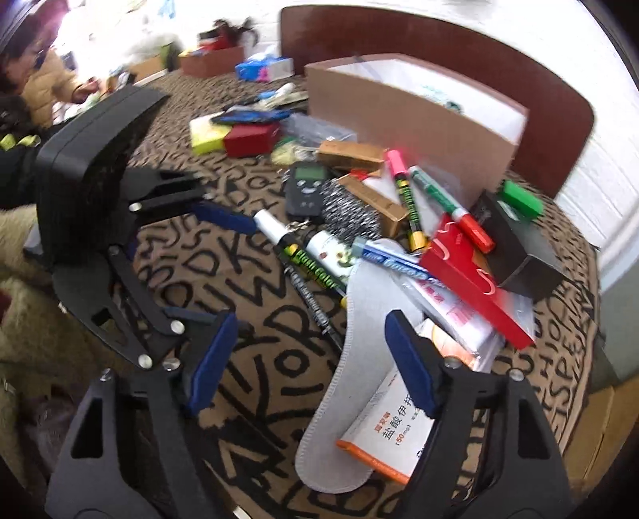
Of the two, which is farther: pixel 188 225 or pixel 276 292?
pixel 188 225

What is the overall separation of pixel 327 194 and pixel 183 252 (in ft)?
0.491

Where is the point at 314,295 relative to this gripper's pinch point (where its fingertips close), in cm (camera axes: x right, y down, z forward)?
(0.2, -0.2, 6.5)

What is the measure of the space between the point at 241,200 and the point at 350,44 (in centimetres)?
49.1

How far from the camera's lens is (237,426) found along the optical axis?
5.04 inches

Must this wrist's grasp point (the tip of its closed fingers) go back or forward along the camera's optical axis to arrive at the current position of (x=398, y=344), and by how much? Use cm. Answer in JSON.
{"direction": "back", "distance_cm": 3.2}

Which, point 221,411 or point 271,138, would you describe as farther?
point 271,138

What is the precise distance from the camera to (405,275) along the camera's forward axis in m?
0.189

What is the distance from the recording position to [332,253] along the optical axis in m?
0.206

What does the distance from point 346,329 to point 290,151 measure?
232 mm

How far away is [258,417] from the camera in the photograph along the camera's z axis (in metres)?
0.134

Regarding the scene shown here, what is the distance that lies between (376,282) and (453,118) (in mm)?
179

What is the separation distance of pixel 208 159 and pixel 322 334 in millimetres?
291

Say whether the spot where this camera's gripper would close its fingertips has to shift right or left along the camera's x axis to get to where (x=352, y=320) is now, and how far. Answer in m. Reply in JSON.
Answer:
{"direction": "right", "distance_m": 0.028}

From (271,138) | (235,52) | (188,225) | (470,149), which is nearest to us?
(470,149)

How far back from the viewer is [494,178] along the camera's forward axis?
0.619 feet

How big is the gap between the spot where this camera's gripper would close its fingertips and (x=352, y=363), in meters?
0.052

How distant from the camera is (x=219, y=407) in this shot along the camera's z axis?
135 mm

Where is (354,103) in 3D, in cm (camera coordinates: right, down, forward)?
(5.5, -18.6, 26.5)

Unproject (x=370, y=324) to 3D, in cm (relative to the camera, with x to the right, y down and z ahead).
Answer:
(4.3, 5.2, 16.9)

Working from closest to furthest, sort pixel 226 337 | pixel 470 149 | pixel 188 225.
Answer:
1. pixel 226 337
2. pixel 470 149
3. pixel 188 225

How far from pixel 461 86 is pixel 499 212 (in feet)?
1.080

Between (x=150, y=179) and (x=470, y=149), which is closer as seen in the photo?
(x=150, y=179)

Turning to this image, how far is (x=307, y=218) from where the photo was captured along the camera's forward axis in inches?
9.36

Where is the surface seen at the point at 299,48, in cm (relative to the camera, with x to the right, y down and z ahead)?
(-3.2, -57.4, 51.9)

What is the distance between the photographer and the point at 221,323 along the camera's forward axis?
3.61 inches

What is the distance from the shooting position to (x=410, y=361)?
0.083 meters
